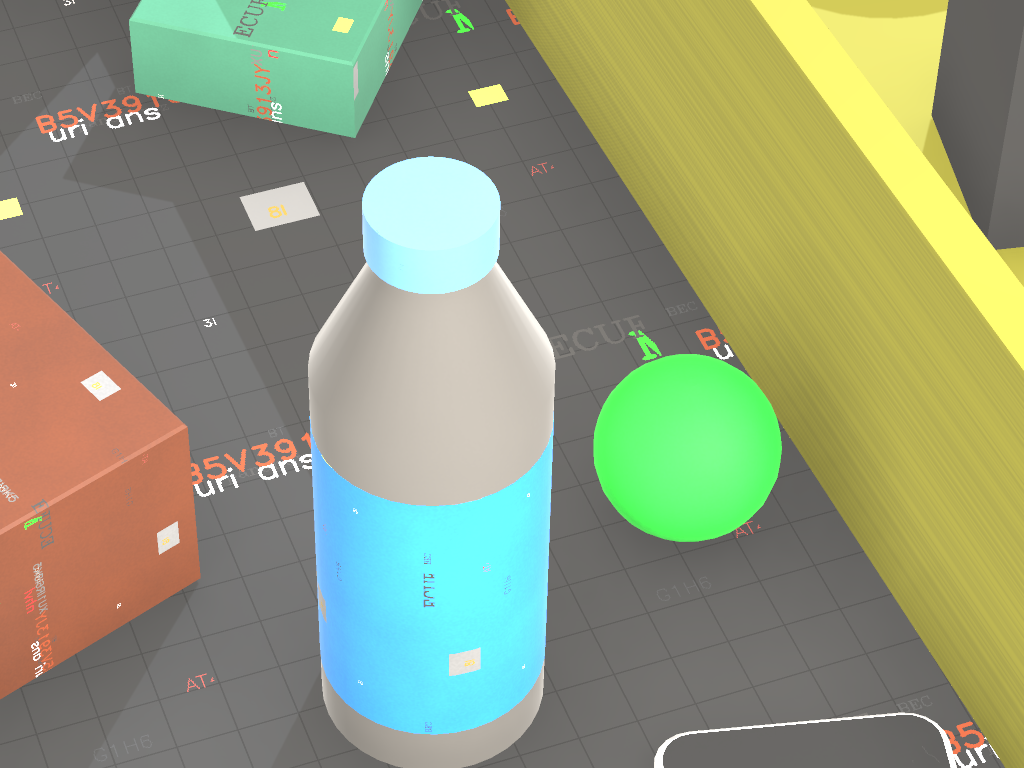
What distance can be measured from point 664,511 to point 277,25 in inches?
8.59

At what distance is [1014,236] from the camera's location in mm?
901

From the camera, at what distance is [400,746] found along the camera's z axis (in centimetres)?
76.9

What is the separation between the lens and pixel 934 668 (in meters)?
0.800

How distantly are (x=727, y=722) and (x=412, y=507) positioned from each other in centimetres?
12.7

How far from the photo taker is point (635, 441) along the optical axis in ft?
2.620

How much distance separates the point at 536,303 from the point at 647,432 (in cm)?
10.4

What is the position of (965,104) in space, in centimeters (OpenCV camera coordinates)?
(13.2, -8.1, 90.7)

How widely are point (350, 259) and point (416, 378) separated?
8.71 inches

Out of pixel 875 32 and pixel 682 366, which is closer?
pixel 682 366

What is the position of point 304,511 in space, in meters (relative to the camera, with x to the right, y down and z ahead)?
(-0.056, 0.034, 0.834)

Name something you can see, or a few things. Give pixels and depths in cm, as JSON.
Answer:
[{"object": "bottle", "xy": [432, 479], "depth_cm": 69.7}]

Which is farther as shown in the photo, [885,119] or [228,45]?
[228,45]

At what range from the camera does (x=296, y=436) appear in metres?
0.853

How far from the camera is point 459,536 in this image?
2.336ft

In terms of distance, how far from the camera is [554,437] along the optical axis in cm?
85.4

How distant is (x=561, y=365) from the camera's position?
87.3 cm

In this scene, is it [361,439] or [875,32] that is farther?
[875,32]
